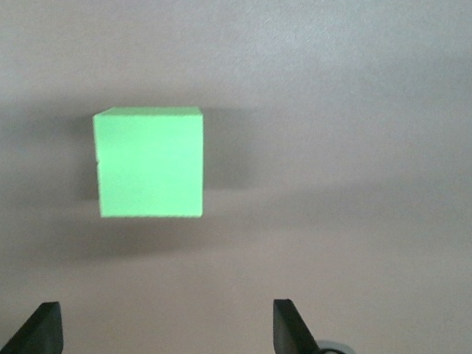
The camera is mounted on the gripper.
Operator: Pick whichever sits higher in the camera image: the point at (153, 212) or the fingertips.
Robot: The point at (153, 212).
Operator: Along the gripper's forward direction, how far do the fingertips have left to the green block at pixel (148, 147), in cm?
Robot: Roughly 5.0 centimetres.
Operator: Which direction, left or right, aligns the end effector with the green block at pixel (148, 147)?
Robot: left
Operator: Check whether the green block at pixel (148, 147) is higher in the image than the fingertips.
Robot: Yes.
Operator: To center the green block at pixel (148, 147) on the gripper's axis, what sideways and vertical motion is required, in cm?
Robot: Left by 1.4 centimetres, up by 7.0 centimetres.
